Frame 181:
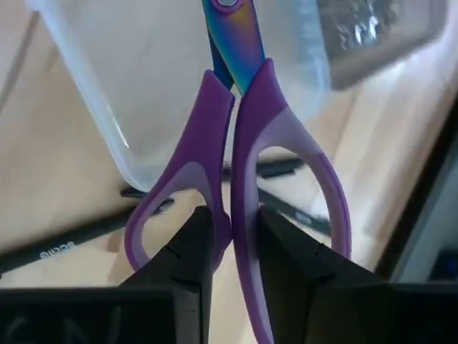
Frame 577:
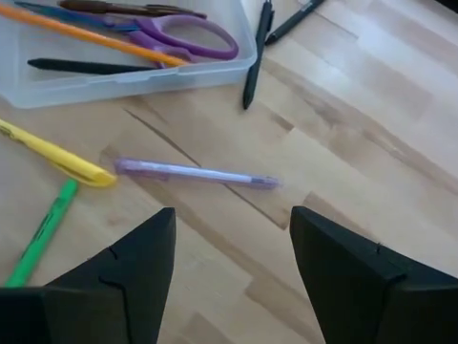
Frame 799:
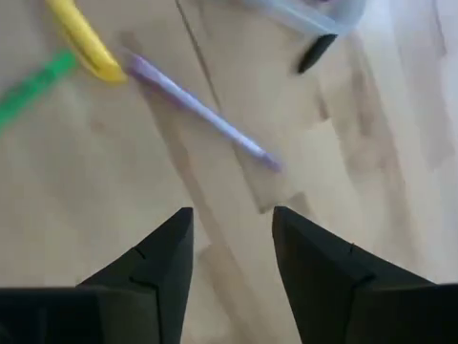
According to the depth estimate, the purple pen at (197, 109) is 21.6 cm from the camera.
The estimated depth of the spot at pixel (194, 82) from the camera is 21.3 cm.
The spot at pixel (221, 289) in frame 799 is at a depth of 24.1 cm.
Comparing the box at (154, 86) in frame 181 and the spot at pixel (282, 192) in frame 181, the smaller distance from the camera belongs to the box at (154, 86) in frame 181.
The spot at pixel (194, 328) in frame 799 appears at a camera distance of 23.6 cm.
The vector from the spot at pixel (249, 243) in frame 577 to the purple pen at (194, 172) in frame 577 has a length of 7.1 cm.
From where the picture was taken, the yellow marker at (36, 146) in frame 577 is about 23.6 cm away.
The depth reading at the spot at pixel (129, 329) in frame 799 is 4.0 cm.
